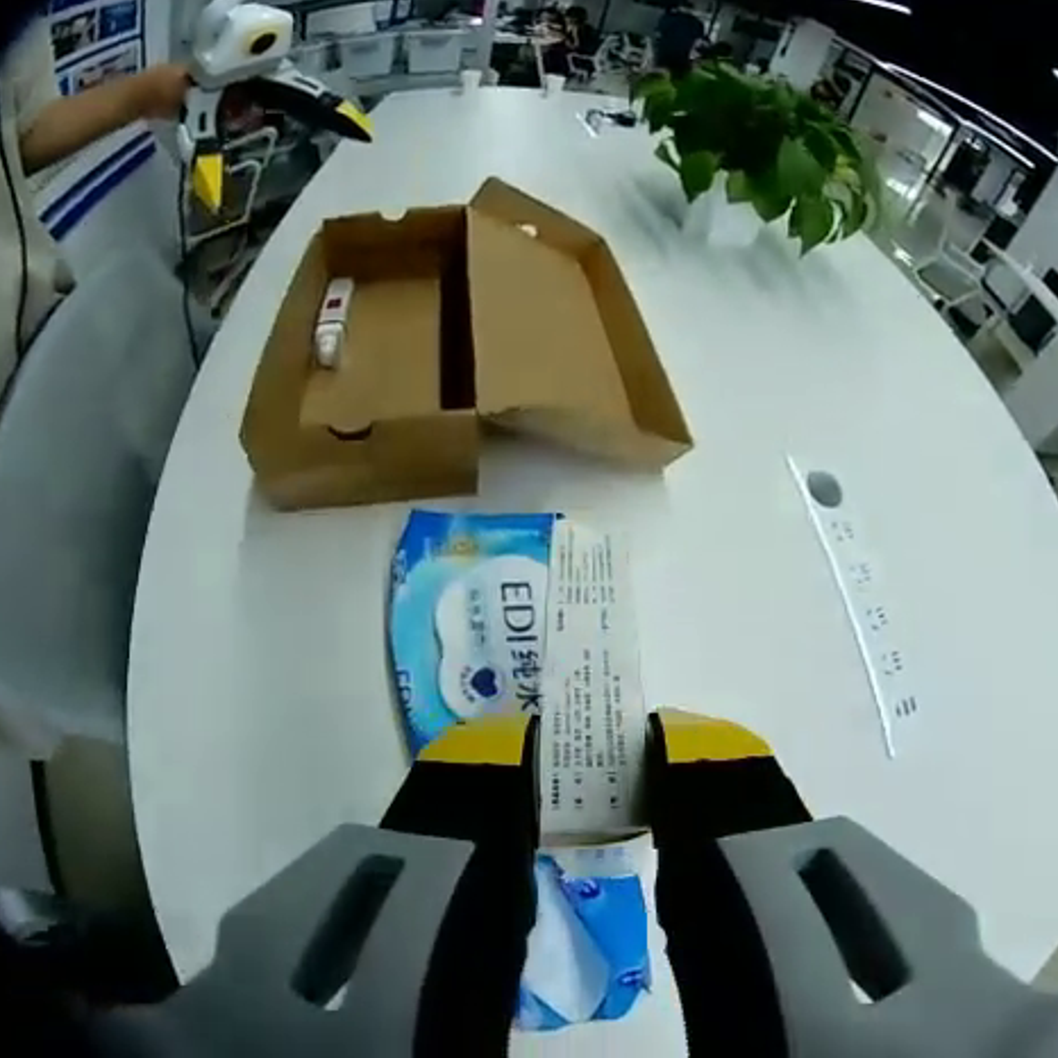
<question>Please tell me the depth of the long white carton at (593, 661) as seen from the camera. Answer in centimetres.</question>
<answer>~12.4 cm.</answer>
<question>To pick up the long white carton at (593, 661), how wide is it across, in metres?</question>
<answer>~0.026 m.</answer>
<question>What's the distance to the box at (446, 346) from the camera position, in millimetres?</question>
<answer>~408 mm.</answer>
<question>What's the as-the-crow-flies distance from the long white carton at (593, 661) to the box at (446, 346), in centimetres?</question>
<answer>~36.7 cm.</answer>
